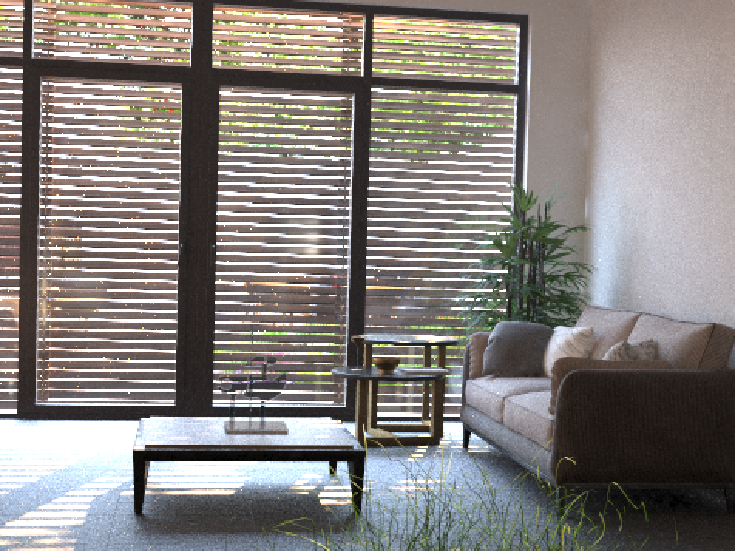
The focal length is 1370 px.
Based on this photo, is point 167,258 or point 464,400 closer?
point 464,400

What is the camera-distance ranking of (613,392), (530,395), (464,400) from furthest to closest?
(464,400)
(530,395)
(613,392)

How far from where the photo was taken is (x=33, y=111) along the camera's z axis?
30.5 feet

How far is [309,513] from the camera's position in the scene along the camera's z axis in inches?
246

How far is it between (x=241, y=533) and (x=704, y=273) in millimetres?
3092

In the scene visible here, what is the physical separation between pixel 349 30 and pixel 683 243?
3094mm

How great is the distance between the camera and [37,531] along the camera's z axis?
5.74 metres

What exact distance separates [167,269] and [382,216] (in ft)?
5.04

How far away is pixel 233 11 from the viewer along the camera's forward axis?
9528 millimetres

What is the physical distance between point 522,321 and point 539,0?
2421mm

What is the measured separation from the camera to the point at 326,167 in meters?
9.64

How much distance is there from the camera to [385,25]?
381 inches

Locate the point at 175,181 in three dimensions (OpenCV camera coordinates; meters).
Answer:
(-1.31, -0.64, 9.50)

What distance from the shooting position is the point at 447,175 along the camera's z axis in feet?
32.0

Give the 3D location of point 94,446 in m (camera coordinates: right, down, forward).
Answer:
(-1.60, 1.01, 8.15)

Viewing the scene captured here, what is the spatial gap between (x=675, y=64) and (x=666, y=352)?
2.11m

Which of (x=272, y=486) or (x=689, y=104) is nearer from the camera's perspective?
(x=272, y=486)

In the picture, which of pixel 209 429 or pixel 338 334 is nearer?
pixel 209 429

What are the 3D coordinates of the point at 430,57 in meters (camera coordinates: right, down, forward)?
(0.45, -1.54, 9.72)

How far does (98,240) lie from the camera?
9.45 meters

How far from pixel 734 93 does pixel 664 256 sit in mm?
1287

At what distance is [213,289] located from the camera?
373 inches

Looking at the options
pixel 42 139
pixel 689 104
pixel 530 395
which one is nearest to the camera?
pixel 530 395
